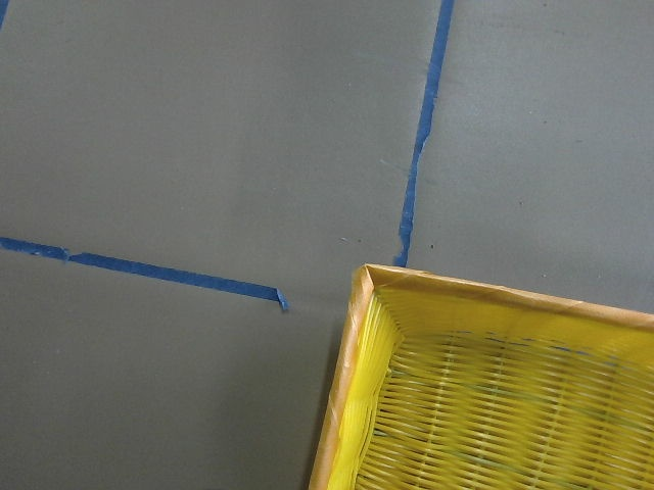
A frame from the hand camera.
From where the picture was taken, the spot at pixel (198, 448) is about 35.8cm away.
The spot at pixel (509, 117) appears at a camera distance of 37.2cm.
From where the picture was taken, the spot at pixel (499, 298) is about 28.6cm away.
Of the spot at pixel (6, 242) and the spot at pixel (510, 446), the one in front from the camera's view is the spot at pixel (510, 446).
